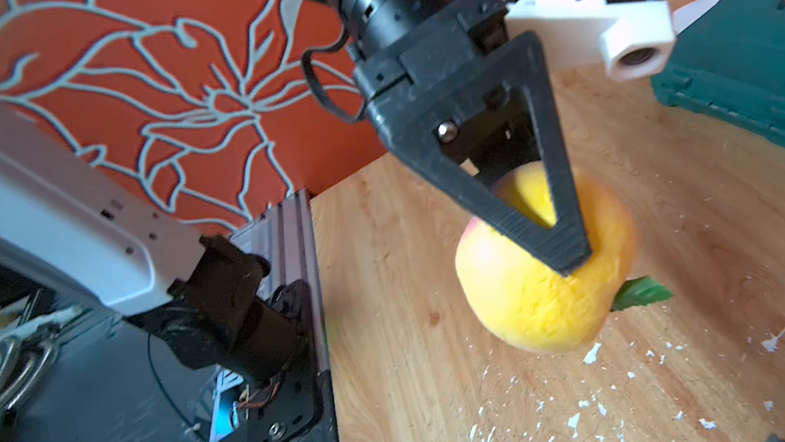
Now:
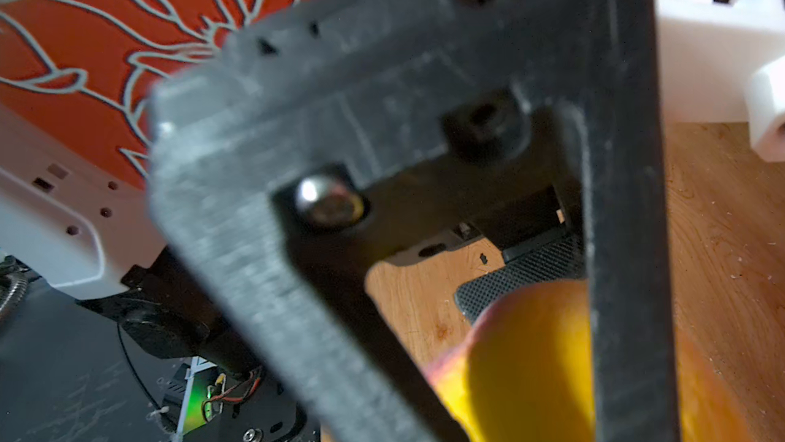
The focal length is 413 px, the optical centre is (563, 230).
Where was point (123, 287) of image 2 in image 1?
[168, 297]
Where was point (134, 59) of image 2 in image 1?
[146, 130]
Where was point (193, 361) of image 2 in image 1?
[219, 378]
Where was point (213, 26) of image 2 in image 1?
[213, 93]
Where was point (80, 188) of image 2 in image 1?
[133, 217]
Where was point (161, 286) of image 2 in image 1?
[198, 295]
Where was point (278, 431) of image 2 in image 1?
[300, 422]
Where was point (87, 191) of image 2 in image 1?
[139, 219]
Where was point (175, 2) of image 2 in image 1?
[179, 77]
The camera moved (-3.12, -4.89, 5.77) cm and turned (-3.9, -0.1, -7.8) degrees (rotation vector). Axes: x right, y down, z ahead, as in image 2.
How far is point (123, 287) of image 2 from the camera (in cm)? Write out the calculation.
Same point in image 1: (168, 297)
Lens distortion: small
Without the rotation = (168, 297) rotated by (3.9, 0.1, 7.8) degrees = (168, 215)
Disparity in y = 215 − 287 = -72 px
Pixels from centre = 215 − 230 = -15 px
Depth = (focal length × move down − pixels from centre × move ahead) / disparity = (413 × (-4.89) − (-15) × 5.77) / (-72) = (-2019.57 − (-86.55)) / (-72) = -1933.02 / (-72) = 26.8 cm
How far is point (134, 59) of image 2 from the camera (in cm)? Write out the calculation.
Same point in image 1: (146, 130)
Lens distortion: small, but non-square pixels can throw off triangulation
Depth ≈ 45.4 cm
